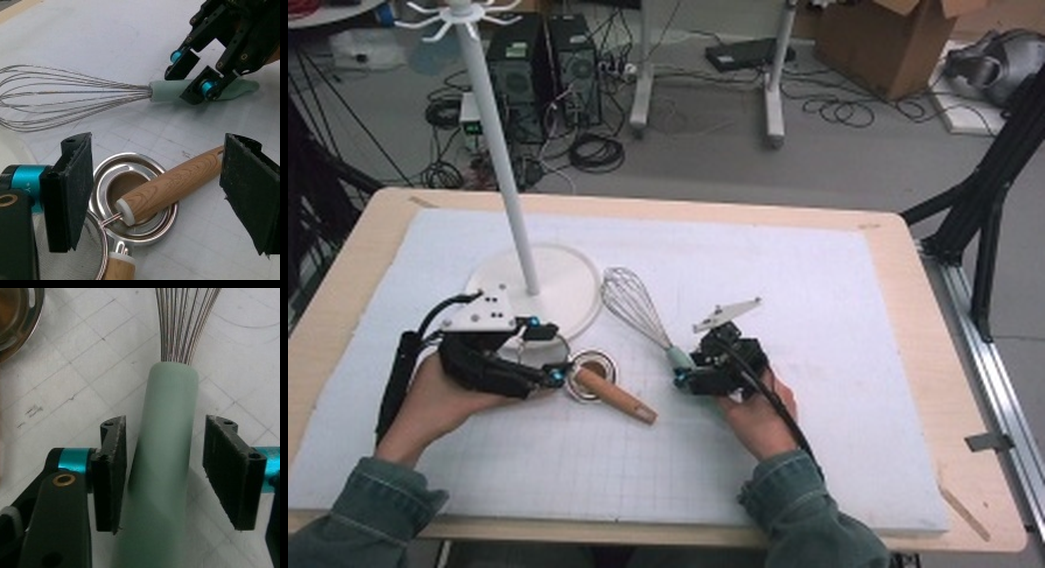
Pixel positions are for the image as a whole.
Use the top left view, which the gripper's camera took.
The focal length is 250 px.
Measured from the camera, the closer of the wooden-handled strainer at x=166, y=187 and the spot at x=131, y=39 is the wooden-handled strainer at x=166, y=187.
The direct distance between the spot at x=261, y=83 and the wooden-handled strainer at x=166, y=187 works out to 21 centimetres.
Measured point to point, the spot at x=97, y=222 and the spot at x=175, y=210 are 6 centimetres apart.
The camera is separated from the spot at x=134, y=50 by 34 centimetres.
